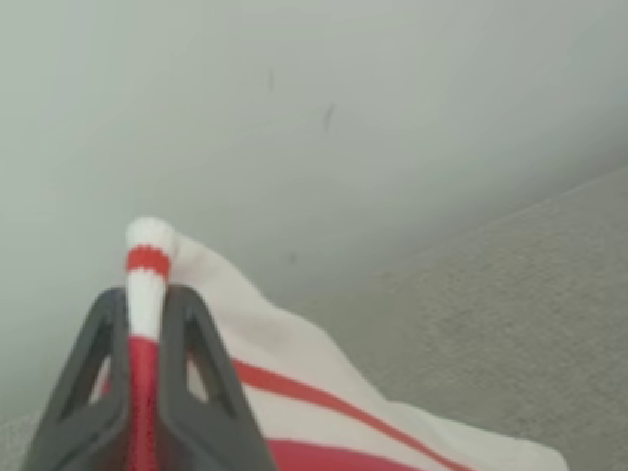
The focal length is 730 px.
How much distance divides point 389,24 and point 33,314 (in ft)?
0.848

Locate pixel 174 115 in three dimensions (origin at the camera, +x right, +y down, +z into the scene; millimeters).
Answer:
(-73, -64, 383)

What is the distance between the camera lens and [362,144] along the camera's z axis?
0.457 meters

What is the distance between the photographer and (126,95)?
1.191 ft

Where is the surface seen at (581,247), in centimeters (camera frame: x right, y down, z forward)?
(11.2, 0.6, 34.2)

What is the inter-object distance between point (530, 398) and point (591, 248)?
0.103m

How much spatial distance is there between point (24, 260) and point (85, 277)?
0.038 meters

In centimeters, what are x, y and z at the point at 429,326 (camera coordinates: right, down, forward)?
(4.5, 3.7, 30.1)

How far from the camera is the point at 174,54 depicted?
1.204 ft

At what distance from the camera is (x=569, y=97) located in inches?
20.71

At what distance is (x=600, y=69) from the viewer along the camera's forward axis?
527 millimetres

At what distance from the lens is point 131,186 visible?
0.387 metres

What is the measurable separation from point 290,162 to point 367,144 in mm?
52

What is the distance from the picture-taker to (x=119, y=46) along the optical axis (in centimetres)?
34.9

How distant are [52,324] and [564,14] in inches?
14.27

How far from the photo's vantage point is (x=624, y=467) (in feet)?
0.779

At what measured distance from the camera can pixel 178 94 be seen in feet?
1.242
